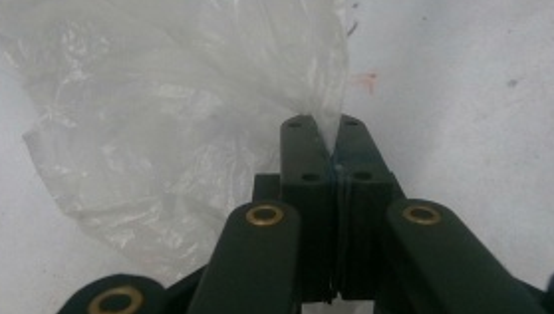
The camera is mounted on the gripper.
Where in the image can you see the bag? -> 173,90
